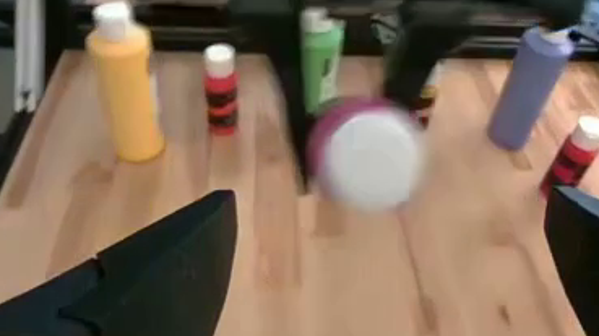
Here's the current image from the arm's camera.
<question>distance camera point <36, 210>
No need to be exact. Reply in plain English.</question>
<answer>The distance from the camera to point <36, 210> is 20in.</answer>
<question>Range to point <286, 193>? No need to be exact. Reply in plain English.</question>
<answer>The range from the camera to point <286, 193> is 21in.</answer>
<question>Need depth of point <180, 218> from the camera. No need to be exact. Reply in plain English.</question>
<answer>The camera's distance to point <180, 218> comes out to 4in.</answer>
<question>Is point <68, 133> or is point <198, 57> the farther one from the camera? Reply in plain English.</question>
<answer>Ranking point <68, 133> and point <198, 57> by depth, the farther comes out as point <198, 57>.</answer>
<question>Estimate the distance from the camera to point <474, 15>. No need to be exact. Reply in plain English.</question>
<answer>The estimated depth of point <474, 15> from the camera is 8in.</answer>
<question>If you stretched a string from point <474, 15> straight to point <180, 218>, how long would it be? No need to be exact. Reply in plain English.</question>
<answer>Point <474, 15> and point <180, 218> sit about 6in from each other.</answer>
<question>How far does point <491, 257> lie from the point of view of this shot? No need to be exact. Reply in plain English.</question>
<answer>The estimated depth of point <491, 257> from the camera is 19in.</answer>
